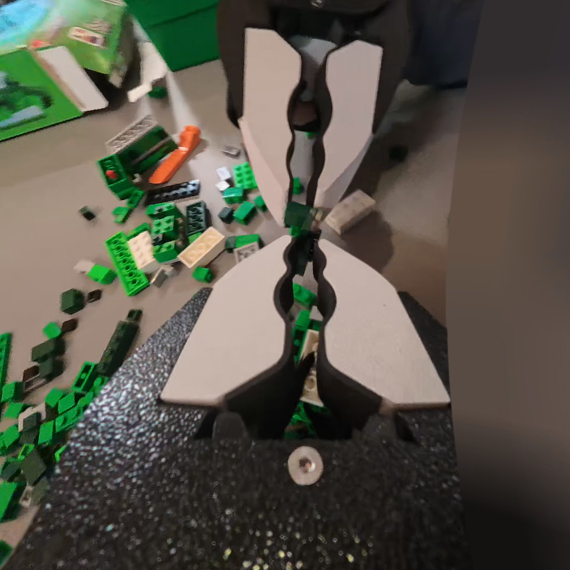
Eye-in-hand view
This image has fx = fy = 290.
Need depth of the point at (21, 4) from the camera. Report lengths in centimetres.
39 cm.
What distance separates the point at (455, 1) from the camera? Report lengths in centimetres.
18 cm.
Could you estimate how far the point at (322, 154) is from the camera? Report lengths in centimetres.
14 cm.
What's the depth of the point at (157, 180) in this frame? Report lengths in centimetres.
26 cm.
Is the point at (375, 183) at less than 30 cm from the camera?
Yes.
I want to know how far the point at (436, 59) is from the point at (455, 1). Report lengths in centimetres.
3 cm.
